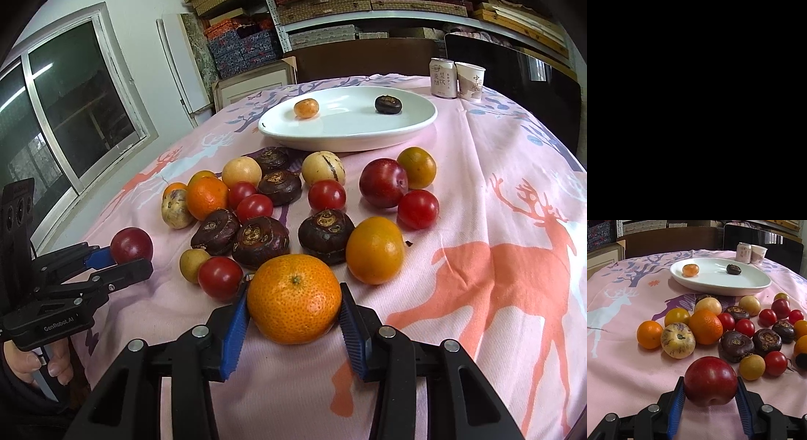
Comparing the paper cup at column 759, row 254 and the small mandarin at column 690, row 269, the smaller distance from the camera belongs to the small mandarin.
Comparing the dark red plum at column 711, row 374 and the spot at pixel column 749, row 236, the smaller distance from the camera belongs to the dark red plum at column 711, row 374.
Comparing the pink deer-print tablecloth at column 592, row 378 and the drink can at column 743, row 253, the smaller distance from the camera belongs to the pink deer-print tablecloth.
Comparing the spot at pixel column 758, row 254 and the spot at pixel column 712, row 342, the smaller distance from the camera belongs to the spot at pixel column 712, row 342.
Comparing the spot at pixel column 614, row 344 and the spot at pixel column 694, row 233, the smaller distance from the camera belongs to the spot at pixel column 614, row 344.
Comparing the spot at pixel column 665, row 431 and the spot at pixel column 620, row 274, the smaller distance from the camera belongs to the spot at pixel column 665, row 431.
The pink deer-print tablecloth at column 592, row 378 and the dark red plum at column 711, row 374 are 14.8 centimetres apart.
